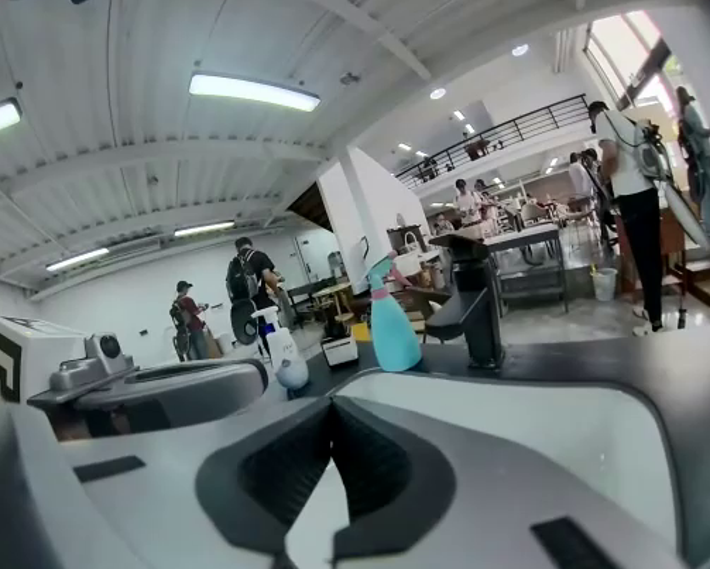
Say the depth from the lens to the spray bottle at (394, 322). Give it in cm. 38.6 cm
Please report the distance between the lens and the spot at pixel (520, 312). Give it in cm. 194.3 cm
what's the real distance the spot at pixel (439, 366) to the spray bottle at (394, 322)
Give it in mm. 113 mm
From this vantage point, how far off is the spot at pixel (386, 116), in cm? 238.3 cm
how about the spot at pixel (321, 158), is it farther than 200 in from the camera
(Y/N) N
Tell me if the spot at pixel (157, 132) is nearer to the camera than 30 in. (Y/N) N
